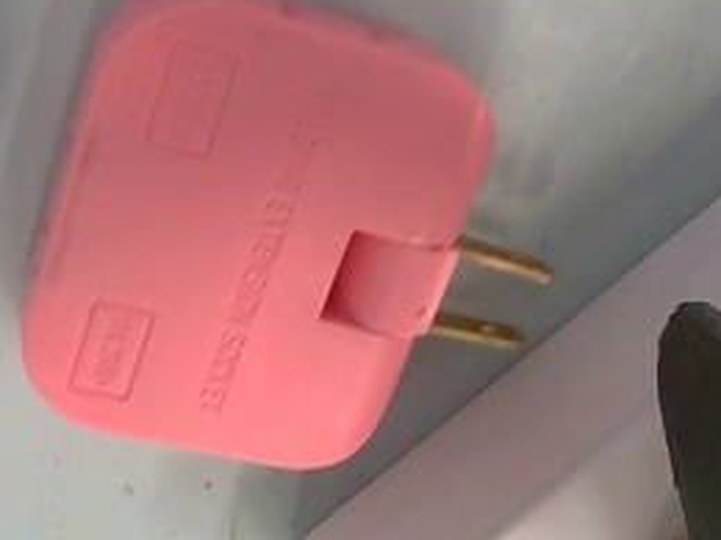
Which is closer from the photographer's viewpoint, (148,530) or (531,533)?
(531,533)

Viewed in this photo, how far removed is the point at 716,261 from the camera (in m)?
0.184

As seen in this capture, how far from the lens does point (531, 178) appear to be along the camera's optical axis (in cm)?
18.5

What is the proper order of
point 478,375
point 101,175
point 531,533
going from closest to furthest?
point 101,175 → point 531,533 → point 478,375

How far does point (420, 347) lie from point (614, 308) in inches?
1.24

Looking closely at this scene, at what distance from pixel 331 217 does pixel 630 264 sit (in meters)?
0.059

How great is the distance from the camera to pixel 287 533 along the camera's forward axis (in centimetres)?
20.5

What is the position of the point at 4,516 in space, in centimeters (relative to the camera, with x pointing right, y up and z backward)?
(-5.7, -3.9, -19.2)

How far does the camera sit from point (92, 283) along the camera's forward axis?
0.159 m

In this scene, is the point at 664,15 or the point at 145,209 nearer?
the point at 145,209

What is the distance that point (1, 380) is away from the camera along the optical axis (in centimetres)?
18.1

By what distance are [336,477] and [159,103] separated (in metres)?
0.079

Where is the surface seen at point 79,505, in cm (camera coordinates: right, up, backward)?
(-4.6, -3.8, -19.4)

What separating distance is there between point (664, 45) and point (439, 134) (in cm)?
4.2

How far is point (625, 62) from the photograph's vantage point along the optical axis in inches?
7.09

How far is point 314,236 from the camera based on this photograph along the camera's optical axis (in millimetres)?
164

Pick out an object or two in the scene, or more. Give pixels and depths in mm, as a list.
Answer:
- pink plug (259, 228): 161 mm

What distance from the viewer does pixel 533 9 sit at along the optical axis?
17.3cm
